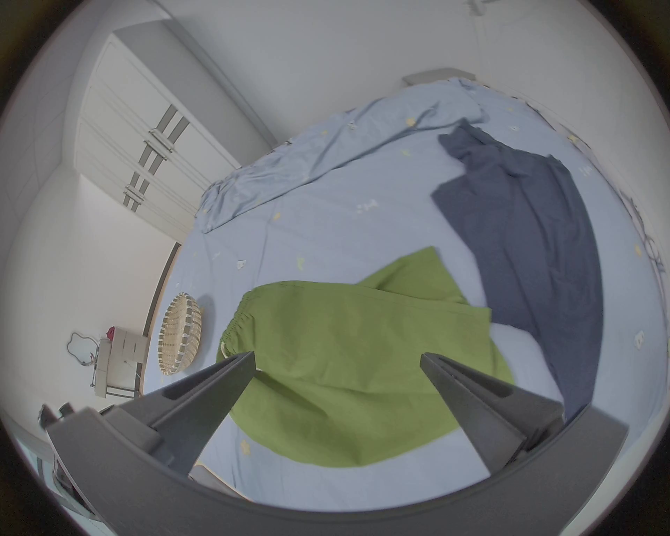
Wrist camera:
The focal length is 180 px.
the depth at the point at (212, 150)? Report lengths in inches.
~36.3 in
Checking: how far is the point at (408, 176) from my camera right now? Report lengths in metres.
~0.389 m
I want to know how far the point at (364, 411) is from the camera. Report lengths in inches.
~8.4 in
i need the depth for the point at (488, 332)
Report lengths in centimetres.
~18.5 cm
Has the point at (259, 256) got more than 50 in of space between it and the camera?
no
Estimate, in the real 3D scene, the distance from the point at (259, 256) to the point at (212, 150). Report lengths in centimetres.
~103.7 cm
